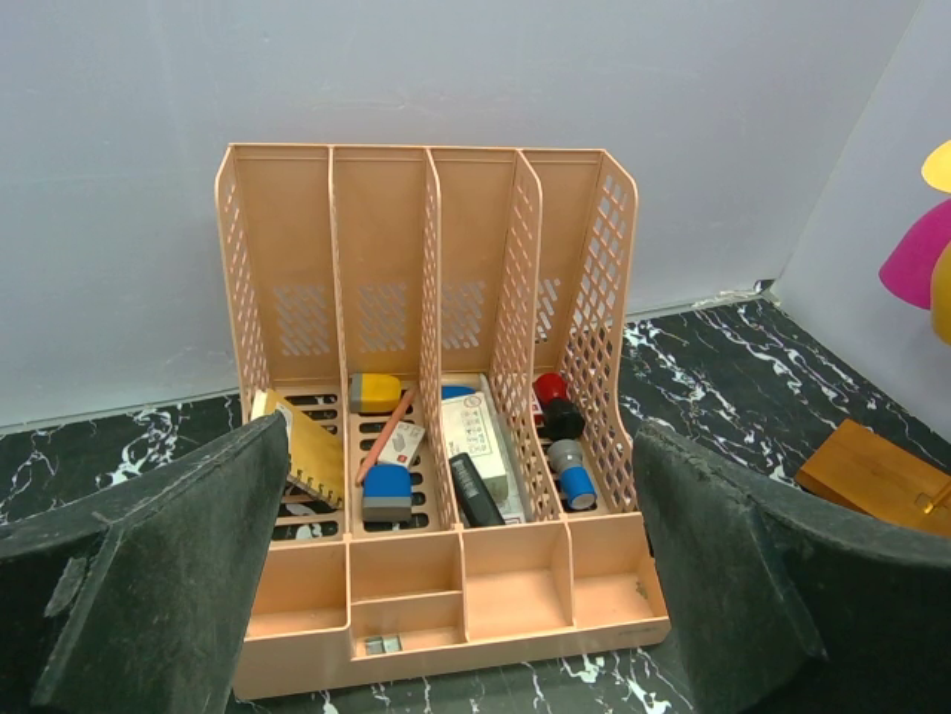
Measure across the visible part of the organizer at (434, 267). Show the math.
Physical size ≈ 41.1 cm
Opposite edges: (432, 147), (452, 669)
Size in the image = √((452 − 432)² + (669 − 147)²) = 522 px
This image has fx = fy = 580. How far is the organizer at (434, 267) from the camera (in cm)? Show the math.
Distance from the camera = focal length × physical size ÷ size in the image = 580 × 41.1 ÷ 522 = 45.7 cm
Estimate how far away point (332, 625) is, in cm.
43.7
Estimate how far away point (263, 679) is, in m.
0.385
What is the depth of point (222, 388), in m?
0.641
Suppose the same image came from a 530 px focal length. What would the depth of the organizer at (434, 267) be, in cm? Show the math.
Distance from the camera = focal length × physical size ÷ size in the image = 530 × 41.1 ÷ 522 = 41.7 cm
